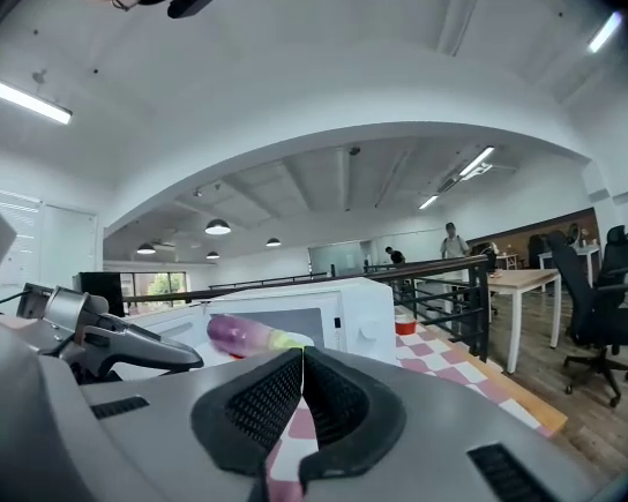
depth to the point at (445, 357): 0.365 m
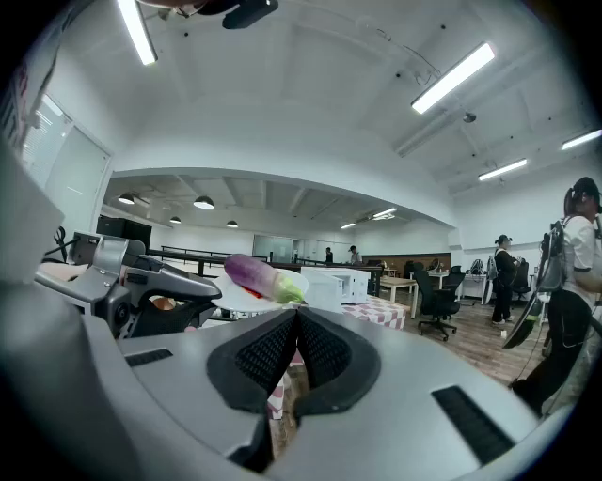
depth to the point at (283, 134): 1.873 m
